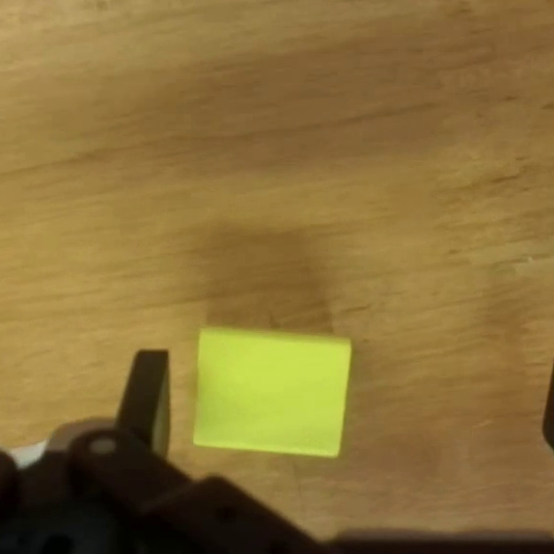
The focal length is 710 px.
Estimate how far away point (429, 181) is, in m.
0.178
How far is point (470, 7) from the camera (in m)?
0.170
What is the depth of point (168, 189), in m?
0.181
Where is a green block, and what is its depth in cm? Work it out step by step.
Pixel: (271, 374)
Edges: (198, 385), (345, 397)
Apparent size = sqrt((345 - 198)**2 + (397 - 385)**2) = 147 px
True size ~ 3.3 cm
Depth = focal length * true size / apparent size = 710 * 3.3 / 147 = 15.9 cm
